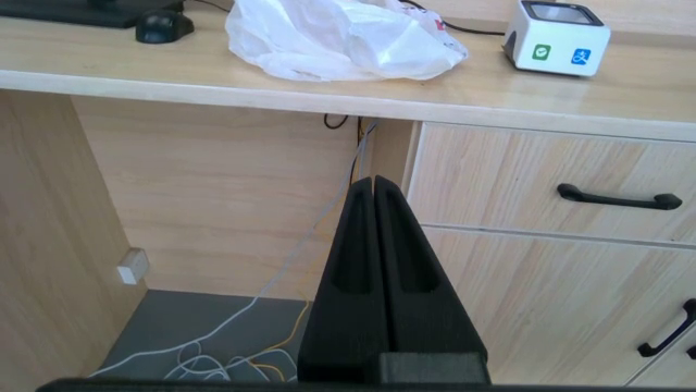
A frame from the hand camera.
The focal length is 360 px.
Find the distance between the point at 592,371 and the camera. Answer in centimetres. Estimated at 64.3 centimetres.
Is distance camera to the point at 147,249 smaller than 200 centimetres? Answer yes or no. yes
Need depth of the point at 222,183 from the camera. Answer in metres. 1.021 metres, roughly.
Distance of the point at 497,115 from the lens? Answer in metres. Estimated at 0.341 metres.
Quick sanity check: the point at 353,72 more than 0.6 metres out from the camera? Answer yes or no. no
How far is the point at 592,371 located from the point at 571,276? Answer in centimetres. I'd say 28.3 centimetres.
